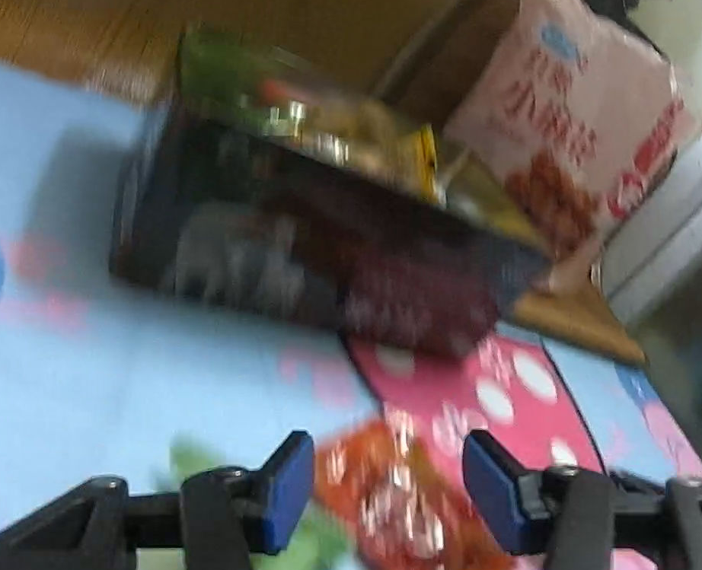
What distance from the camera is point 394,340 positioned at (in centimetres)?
28.1

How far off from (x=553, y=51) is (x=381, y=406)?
290 millimetres

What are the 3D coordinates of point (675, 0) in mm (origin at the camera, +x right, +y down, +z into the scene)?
(302, -278, 428)

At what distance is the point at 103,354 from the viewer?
0.609 ft

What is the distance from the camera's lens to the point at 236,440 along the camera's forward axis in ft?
0.63

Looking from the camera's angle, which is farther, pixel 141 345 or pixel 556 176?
pixel 556 176

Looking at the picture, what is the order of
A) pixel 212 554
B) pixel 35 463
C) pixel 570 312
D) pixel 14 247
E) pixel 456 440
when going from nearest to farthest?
pixel 212 554 < pixel 35 463 < pixel 14 247 < pixel 456 440 < pixel 570 312

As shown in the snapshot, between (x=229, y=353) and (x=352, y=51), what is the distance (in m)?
0.27

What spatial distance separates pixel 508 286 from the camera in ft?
0.91

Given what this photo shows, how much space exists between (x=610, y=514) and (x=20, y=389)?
16.4 centimetres

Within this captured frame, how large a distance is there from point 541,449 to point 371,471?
0.14 m

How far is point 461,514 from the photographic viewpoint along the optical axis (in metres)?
0.21

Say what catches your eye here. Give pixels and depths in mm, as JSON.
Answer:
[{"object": "box", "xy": [310, 247], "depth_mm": 228}]

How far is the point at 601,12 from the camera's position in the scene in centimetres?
41.9

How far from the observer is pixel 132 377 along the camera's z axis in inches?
7.33

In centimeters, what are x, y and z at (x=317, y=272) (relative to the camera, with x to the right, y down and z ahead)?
(-1.4, -0.5, 23.7)

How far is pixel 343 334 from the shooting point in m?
0.27

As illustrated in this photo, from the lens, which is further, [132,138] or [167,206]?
[132,138]
